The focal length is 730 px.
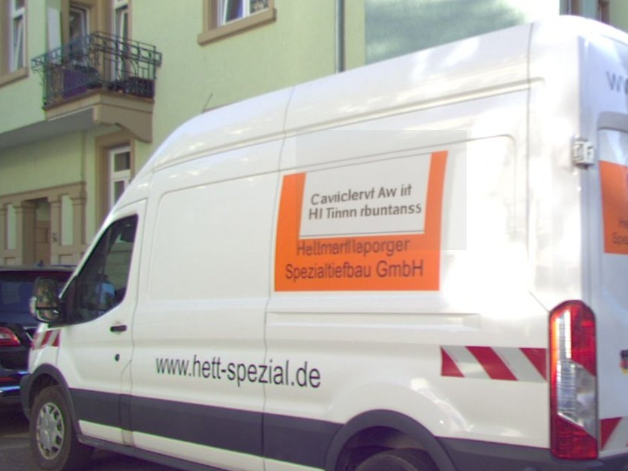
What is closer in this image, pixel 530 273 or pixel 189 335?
pixel 530 273

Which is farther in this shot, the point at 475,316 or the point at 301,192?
the point at 301,192

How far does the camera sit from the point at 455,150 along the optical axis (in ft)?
11.1

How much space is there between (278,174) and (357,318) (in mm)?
1058

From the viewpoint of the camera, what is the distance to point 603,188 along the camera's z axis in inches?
115

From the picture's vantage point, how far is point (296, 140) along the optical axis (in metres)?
4.26

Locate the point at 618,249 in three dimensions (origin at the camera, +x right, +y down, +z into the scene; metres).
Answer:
(1.29, 0.05, 2.94)

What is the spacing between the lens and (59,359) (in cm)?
611

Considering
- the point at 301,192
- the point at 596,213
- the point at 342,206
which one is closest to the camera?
the point at 596,213

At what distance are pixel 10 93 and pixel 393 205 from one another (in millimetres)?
13945

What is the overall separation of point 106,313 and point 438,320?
3.06 m

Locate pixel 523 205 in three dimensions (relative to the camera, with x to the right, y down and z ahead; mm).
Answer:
(895, -130, 3045)

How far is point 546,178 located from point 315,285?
4.71ft

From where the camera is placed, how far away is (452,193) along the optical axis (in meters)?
3.35

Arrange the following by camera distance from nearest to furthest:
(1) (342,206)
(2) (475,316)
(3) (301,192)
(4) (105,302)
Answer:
(2) (475,316)
(1) (342,206)
(3) (301,192)
(4) (105,302)

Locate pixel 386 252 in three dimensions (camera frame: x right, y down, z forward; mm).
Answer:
(357, 77, 3561)

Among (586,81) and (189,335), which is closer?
(586,81)

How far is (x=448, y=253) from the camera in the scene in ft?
10.9

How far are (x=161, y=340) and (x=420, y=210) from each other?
2.29 m

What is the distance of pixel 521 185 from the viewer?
3.08 m

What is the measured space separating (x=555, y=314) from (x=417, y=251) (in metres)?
0.81

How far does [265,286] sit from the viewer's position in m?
4.28

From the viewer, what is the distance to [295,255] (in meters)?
4.08
